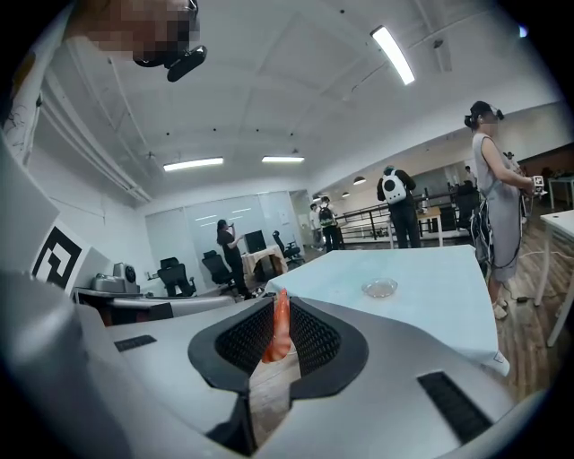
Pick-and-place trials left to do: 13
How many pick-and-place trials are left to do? 13 trials
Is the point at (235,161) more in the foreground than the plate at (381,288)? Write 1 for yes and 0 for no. 0
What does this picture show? A gripper holds an orange-red object near a table with a pale blue cover and a clear dish, while several people stand around a large room with white walls and ceiling lights.
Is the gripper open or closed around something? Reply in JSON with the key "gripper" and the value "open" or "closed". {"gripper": "closed"}
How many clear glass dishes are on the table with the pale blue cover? One
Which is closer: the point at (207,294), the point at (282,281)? the point at (282,281)
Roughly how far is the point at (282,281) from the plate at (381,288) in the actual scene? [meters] 0.64m
